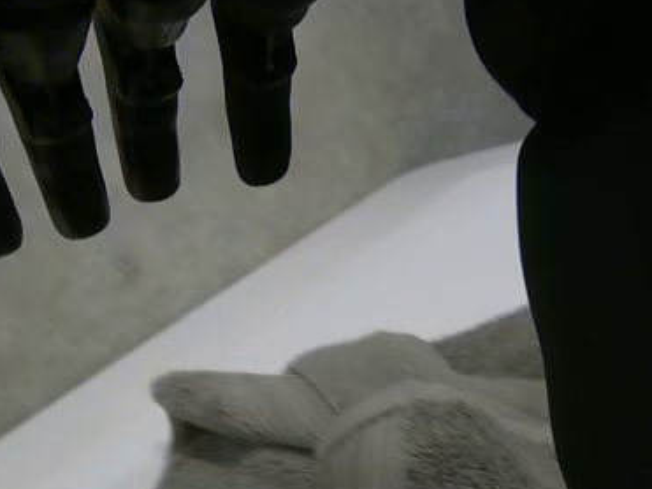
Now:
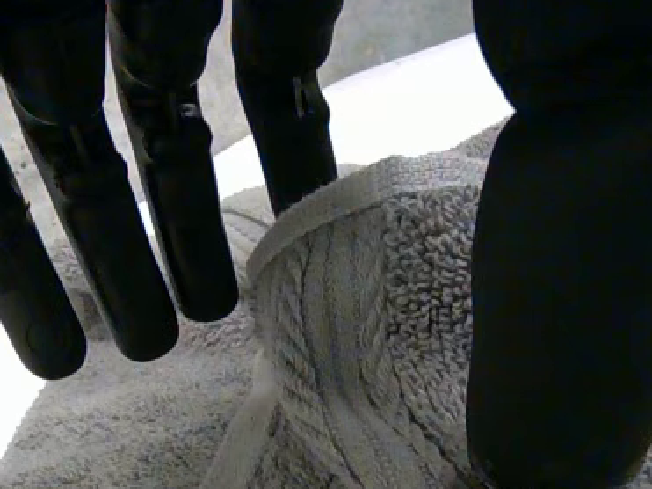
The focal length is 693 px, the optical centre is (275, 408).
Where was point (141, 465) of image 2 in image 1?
out of view
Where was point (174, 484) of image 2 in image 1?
out of view
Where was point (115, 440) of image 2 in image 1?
out of view
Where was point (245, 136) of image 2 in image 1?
[319, 225]
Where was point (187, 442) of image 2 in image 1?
out of view
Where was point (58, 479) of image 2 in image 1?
out of view
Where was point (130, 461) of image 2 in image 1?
out of view
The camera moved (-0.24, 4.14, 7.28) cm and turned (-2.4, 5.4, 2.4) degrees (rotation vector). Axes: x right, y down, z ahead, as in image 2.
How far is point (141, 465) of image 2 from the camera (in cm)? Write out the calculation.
Match in image 1: out of view, so can't triangulate
Depth by eye ≈ 18.4 cm
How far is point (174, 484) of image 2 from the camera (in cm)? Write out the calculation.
Match in image 1: out of view, so can't triangulate
Depth by eye ≈ 17.0 cm
